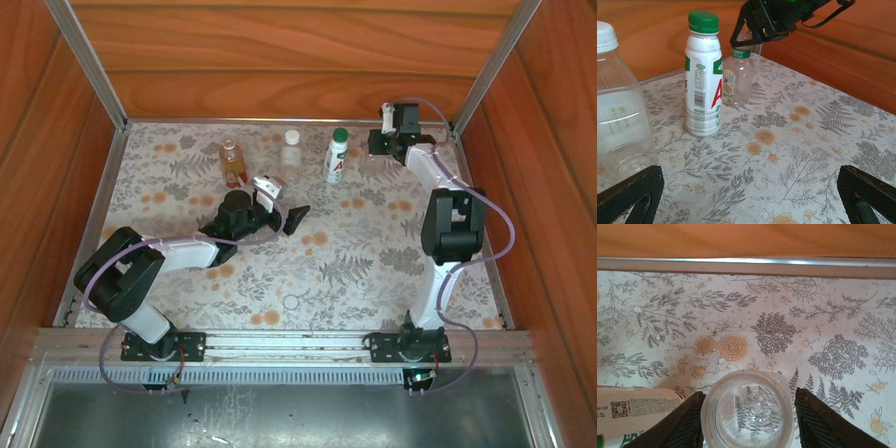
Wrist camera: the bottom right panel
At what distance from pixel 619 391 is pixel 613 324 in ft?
0.641

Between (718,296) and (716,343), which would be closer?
(716,343)

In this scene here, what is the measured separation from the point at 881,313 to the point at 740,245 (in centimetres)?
23.3

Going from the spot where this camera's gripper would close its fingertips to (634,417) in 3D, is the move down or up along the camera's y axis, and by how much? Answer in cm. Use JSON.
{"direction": "down", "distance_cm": 2.7}

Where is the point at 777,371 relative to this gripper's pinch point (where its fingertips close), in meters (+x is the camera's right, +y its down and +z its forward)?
(0.037, 0.011, 0.138)

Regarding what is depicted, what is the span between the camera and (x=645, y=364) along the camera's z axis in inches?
9.99

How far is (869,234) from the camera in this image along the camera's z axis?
0.251 m

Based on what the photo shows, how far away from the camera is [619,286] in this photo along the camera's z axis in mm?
304

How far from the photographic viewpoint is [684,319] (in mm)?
272

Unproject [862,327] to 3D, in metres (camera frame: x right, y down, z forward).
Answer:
(0.155, -0.014, 0.243)

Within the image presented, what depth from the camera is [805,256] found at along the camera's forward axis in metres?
0.298

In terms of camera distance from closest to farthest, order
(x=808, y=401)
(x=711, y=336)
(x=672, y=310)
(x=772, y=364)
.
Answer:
(x=808, y=401), (x=772, y=364), (x=711, y=336), (x=672, y=310)

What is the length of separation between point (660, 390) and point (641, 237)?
0.263 metres

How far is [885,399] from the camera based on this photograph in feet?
0.695

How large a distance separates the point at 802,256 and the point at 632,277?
290mm

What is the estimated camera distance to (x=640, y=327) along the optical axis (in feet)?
0.899

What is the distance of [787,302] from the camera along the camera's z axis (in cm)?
26.6

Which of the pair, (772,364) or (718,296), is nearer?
(772,364)

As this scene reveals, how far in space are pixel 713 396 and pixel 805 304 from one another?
21.8cm

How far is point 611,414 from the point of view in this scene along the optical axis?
0.116m

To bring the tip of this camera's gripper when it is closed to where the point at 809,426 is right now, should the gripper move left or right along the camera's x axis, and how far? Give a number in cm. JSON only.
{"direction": "right", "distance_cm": 2.4}

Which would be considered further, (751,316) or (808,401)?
(751,316)

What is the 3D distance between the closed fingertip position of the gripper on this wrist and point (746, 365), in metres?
0.144

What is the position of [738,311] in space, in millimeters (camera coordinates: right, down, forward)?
(-12, -38, 268)

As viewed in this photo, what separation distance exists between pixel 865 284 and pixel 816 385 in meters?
0.168

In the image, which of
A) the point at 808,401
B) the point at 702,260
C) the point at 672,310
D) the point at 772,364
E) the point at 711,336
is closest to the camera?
the point at 808,401

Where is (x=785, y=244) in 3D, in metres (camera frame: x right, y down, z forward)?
(0.061, -0.147, 0.285)
